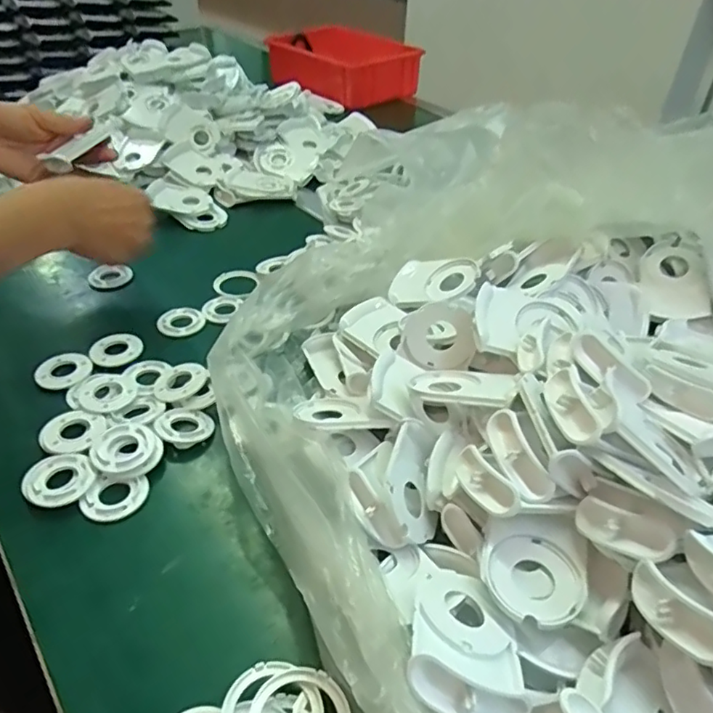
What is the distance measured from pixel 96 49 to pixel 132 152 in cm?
42.4

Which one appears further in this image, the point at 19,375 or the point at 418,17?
the point at 418,17

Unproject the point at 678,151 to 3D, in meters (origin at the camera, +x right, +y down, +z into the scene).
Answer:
(0.253, -0.161, 0.448)

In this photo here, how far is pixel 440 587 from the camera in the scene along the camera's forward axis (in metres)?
0.31

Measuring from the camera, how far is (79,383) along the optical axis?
483mm

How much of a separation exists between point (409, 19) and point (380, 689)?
1806mm

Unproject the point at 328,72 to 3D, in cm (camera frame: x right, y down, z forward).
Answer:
(-5.8, -58.6, 117.8)

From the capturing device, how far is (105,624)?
0.34 meters

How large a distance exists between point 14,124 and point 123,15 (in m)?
0.67

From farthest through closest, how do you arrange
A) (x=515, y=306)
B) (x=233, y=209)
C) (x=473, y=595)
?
(x=233, y=209) > (x=515, y=306) > (x=473, y=595)

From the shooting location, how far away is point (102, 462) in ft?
1.32

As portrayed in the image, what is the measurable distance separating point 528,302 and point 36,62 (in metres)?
1.03

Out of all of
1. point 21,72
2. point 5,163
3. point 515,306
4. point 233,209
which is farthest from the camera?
point 21,72

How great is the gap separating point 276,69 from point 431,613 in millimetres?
1211

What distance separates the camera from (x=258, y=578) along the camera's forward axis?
36.0 centimetres

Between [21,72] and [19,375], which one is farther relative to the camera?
[21,72]

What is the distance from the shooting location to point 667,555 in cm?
27.4

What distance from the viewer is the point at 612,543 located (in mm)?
300

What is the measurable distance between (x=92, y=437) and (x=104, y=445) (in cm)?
1.8

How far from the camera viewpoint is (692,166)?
455mm

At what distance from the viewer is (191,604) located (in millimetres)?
343

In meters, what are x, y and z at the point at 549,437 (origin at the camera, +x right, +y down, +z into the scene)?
(0.110, 0.046, 0.325)
